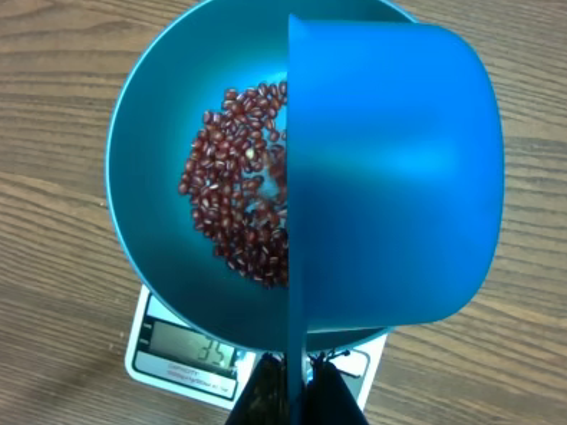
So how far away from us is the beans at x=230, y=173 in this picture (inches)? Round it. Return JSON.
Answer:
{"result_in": 10}
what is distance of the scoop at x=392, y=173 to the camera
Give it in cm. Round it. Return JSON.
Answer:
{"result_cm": 9}
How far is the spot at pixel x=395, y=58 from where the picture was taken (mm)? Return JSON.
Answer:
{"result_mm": 93}
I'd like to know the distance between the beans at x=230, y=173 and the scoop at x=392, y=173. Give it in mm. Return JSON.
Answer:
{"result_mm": 176}
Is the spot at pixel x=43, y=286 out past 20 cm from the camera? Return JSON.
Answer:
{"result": true}
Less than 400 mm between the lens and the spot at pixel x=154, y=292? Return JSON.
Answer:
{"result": true}
